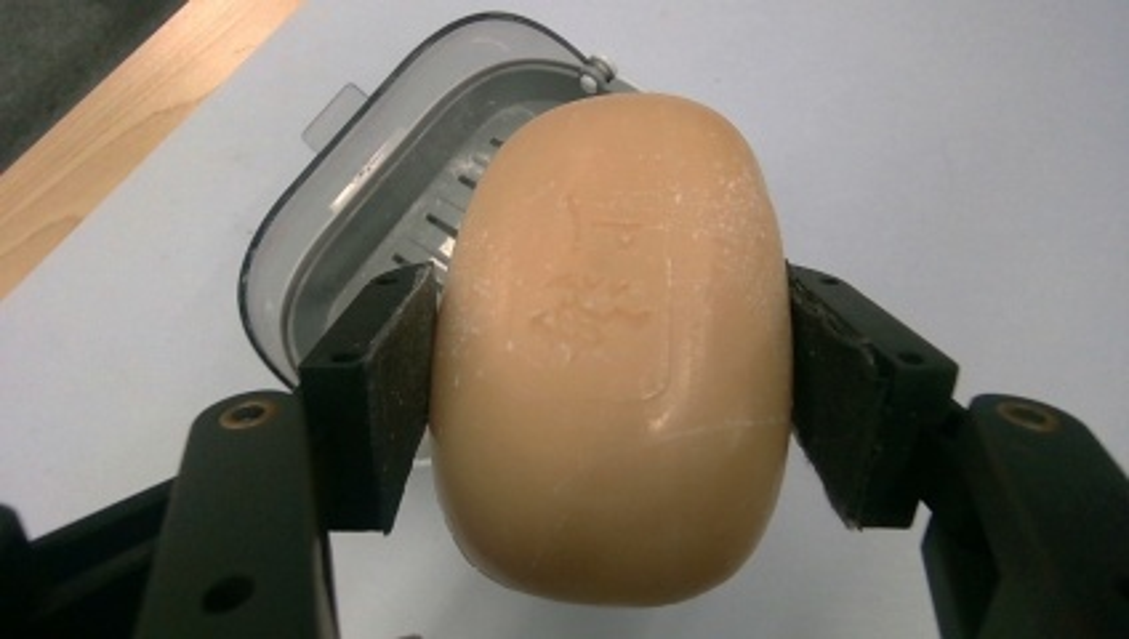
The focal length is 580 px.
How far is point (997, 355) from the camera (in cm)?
19.4
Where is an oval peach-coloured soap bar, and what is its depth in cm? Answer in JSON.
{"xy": [613, 382], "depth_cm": 8.0}
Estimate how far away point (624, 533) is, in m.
0.079
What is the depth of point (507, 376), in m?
0.084
